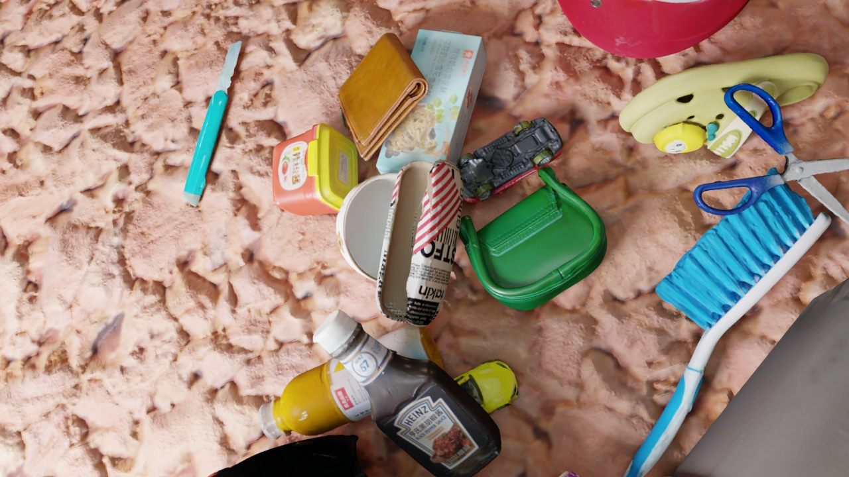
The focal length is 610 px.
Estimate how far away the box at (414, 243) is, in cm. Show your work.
Endpoints: (437, 160), (407, 323)
True span ≈ 16.4 cm
Apparent span = √((437 − 407)² + (323 − 160)²) = 166 px
Distance = focal length × true span ÷ apparent span = 610 × 16.4 ÷ 166 = 60.3 cm
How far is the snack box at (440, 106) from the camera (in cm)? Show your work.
Endpoints: (438, 31), (397, 172)
True span ≈ 16.3 cm
Apparent span = √((438 − 397)² + (172 − 31)²) = 147 px
Distance = focal length × true span ÷ apparent span = 610 × 16.3 ÷ 147 = 67.6 cm
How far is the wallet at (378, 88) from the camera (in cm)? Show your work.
Endpoints: (392, 33), (365, 159)
True span ≈ 14.1 cm
Apparent span = √((392 − 365)² + (159 − 33)²) = 129 px
Distance = focal length × true span ÷ apparent span = 610 × 14.1 ÷ 129 = 66.7 cm
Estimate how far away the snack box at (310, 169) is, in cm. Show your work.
Endpoints: (315, 124), (315, 215)
True span ≈ 10.1 cm
Apparent span = 215 − 124 = 91 px
Distance = focal length × true span ÷ apparent span = 610 × 10.1 ÷ 91 = 67.7 cm
